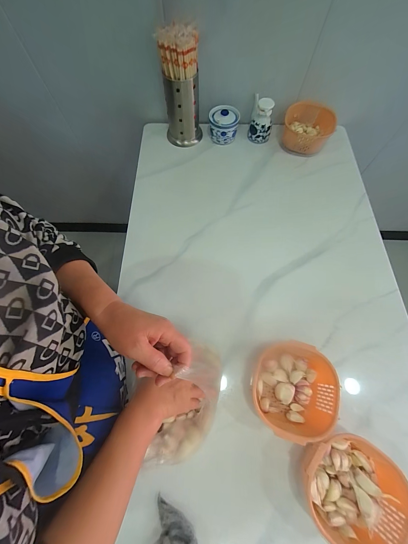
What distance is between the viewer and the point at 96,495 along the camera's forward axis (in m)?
0.252

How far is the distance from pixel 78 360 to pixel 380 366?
1.947 ft

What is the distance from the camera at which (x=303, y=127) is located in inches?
28.76

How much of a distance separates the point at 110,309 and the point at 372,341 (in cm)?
57.0

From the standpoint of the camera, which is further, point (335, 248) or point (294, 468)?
point (335, 248)

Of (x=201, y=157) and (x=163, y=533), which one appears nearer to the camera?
(x=163, y=533)

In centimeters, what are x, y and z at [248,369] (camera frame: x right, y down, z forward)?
(9.7, 21.1, 48.3)

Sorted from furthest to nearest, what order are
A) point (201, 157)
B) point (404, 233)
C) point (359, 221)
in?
point (404, 233)
point (201, 157)
point (359, 221)

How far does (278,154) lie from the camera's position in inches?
28.92

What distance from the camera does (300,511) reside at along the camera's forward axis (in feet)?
1.319

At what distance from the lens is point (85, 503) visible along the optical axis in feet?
0.804

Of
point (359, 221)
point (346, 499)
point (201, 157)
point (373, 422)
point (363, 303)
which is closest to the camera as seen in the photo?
point (346, 499)

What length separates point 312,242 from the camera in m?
0.611

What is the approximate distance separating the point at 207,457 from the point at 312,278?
1.513 ft

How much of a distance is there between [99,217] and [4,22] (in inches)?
30.03

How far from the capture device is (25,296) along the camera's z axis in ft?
0.707

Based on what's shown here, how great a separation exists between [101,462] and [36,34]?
40.65 inches

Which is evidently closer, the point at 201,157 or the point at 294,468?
the point at 294,468

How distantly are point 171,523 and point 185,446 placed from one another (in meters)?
0.127

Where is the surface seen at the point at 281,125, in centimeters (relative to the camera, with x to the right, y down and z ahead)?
(27.2, -51.4, 78.5)

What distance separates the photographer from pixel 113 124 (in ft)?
2.586

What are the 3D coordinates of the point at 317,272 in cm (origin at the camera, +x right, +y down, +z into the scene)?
(29.7, 0.1, 58.2)

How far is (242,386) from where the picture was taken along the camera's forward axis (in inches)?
18.72
